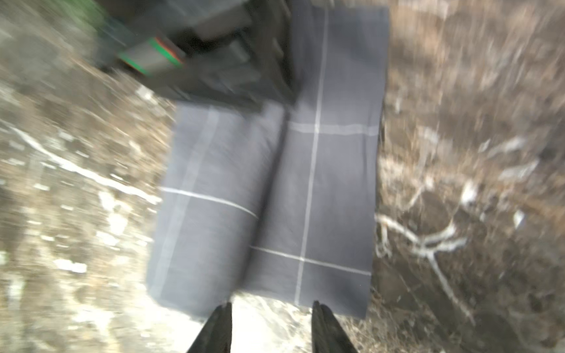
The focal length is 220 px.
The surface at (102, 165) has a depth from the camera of 22.1 centimetres.
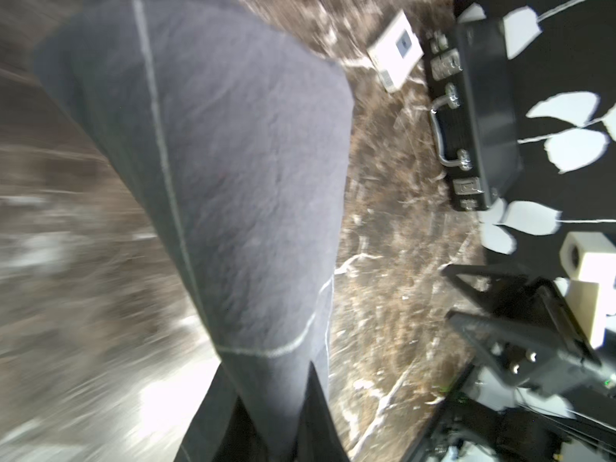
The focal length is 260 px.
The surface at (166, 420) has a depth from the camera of 21.7 centimetres.
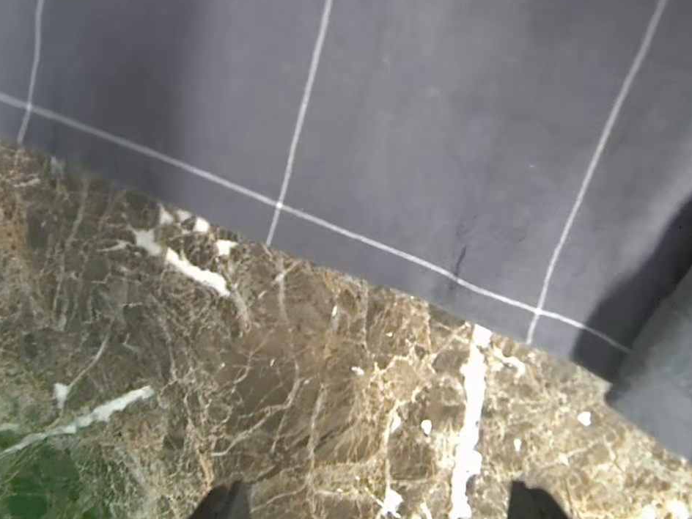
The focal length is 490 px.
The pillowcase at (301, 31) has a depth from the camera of 13.9 centimetres.
